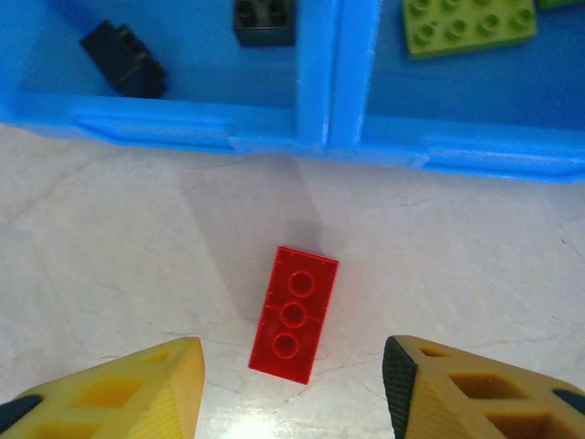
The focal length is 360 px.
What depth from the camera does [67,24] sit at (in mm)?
190

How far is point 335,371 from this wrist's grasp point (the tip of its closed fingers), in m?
0.119

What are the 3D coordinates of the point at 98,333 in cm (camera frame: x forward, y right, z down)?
(21.2, -11.3, 6.7)

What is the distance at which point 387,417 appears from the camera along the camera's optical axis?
196 mm

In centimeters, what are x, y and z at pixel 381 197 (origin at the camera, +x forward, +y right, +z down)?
(19.9, 5.2, -1.3)

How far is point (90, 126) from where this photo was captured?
0.163 metres

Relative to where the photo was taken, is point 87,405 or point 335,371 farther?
point 335,371

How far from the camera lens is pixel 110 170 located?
0.214 m

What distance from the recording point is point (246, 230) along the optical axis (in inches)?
8.09

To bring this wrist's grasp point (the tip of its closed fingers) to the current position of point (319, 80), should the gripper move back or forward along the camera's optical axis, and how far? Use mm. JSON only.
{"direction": "forward", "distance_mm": 26}

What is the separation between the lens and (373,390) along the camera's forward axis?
19.7 centimetres

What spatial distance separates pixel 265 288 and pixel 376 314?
0.207 feet

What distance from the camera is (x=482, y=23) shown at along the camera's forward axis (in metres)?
0.180

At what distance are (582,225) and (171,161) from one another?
229 millimetres

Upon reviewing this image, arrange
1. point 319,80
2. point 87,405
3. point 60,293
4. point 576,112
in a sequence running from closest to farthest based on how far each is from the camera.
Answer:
point 87,405
point 319,80
point 576,112
point 60,293

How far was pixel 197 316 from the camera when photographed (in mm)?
207

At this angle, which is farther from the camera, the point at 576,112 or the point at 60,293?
the point at 60,293

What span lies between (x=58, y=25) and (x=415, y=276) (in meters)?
0.230

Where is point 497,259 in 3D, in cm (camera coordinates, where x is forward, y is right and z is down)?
(19.3, 11.3, 2.1)

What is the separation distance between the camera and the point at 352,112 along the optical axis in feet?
0.427

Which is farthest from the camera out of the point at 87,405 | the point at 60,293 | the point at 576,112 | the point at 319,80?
the point at 60,293

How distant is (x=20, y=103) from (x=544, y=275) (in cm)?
27.1

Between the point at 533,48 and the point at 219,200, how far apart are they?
190mm

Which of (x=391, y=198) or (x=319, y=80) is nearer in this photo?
(x=319, y=80)

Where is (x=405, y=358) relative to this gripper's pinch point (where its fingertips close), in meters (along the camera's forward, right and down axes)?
(-0.015, 0.024, -0.005)

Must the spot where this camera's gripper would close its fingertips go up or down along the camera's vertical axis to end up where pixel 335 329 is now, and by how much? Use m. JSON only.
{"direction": "down", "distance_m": 0.025}

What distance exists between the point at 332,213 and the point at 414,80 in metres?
0.086
